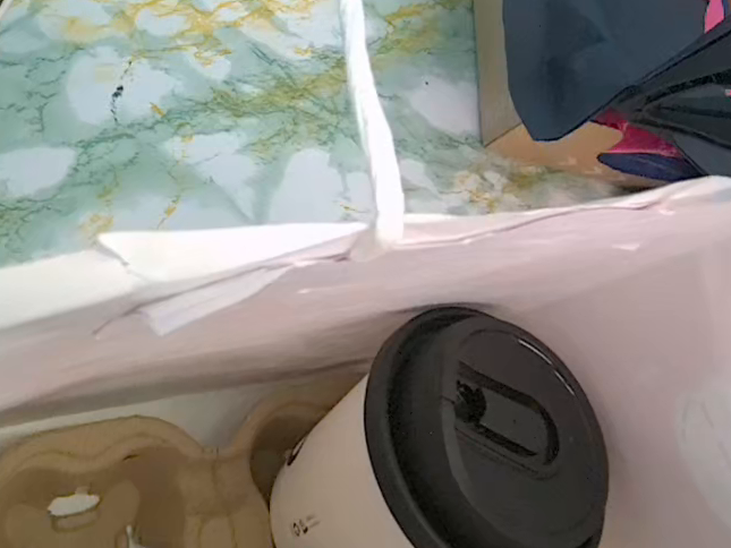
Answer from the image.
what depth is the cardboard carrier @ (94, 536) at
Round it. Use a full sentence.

Measured from the camera, the cardboard carrier @ (94, 536) is 32 centimetres away.

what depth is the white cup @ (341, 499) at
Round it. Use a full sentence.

Measured from the camera, the white cup @ (341, 499) is 27 centimetres away.

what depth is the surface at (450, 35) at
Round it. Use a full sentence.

Measured from the camera, the surface at (450, 35) is 53 centimetres away.

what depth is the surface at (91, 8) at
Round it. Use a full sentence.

Measured from the camera, the surface at (91, 8) is 39 centimetres away.

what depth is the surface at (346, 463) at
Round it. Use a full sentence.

Measured from the camera, the surface at (346, 463) is 26 centimetres away.

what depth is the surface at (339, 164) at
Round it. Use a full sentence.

Measured from the camera, the surface at (339, 164) is 45 centimetres away.

